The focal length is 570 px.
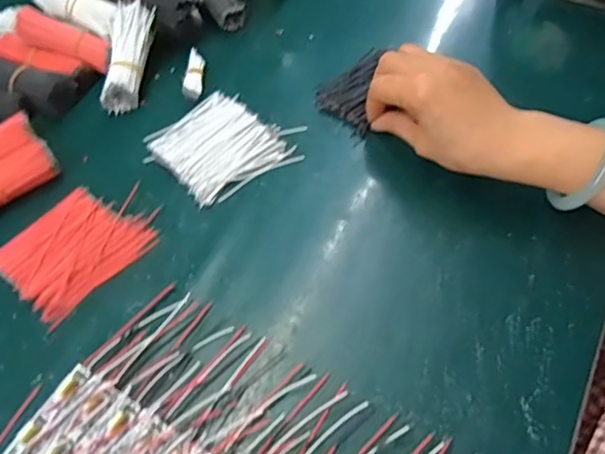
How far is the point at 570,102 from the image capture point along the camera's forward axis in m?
0.589

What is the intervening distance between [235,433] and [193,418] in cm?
2.9

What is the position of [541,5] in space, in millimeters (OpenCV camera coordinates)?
(240, -223, 559)

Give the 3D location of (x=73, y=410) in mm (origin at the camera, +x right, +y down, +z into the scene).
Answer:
(-149, 119, 374)

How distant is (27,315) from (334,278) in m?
0.225

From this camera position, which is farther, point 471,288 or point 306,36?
point 306,36

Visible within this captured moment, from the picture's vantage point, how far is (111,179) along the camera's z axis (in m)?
0.474

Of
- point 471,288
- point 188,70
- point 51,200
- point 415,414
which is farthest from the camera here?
point 188,70

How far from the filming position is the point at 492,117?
0.395 meters

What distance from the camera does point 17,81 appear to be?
1.660ft

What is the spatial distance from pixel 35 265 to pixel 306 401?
228mm

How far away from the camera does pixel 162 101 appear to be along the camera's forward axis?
20.47 inches

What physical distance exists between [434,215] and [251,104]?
18.9 cm

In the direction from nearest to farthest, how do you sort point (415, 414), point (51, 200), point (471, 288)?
point (415, 414) < point (471, 288) < point (51, 200)

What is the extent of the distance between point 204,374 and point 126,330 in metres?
0.068

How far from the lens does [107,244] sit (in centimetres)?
43.7

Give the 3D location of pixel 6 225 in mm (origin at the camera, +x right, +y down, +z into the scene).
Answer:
(-237, -2, 455)

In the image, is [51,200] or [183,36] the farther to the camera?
[183,36]

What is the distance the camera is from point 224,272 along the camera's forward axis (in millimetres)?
422

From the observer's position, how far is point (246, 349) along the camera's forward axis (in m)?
0.393

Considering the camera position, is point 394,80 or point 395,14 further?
point 395,14

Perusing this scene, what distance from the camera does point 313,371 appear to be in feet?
1.252

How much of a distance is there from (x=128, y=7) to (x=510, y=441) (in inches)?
18.51
